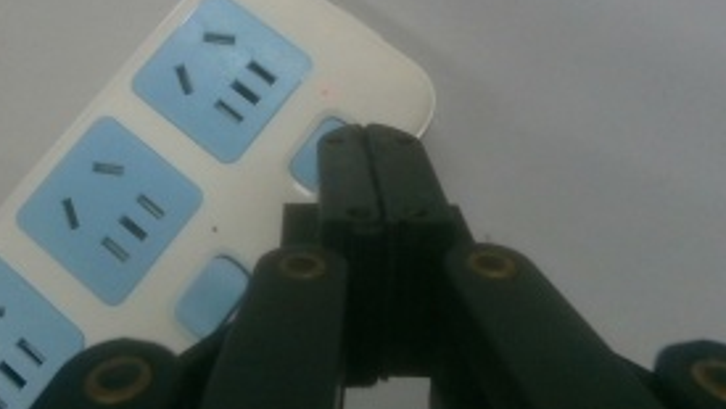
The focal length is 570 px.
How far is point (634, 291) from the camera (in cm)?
15.8
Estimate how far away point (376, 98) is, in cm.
14.1
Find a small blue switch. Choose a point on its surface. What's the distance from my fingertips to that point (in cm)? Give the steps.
Where the fingertips would meet: pixel (358, 175), depth ≈ 11.2 cm
Small blue switch: pixel (207, 304), depth ≈ 13.0 cm
Ahead = object depth − fingertip depth = 13.0 − 11.2 = 1.8 cm
Right of the fingertips ≈ -3.3 cm
Down from the fingertips ≈ 3.1 cm
Distance = √(ahead² + right² + down²) = √(1.8² + (-3.3)² + 3.1²) = 4.9 cm
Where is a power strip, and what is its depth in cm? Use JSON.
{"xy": [125, 238], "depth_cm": 13.5}
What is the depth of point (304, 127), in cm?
14.0
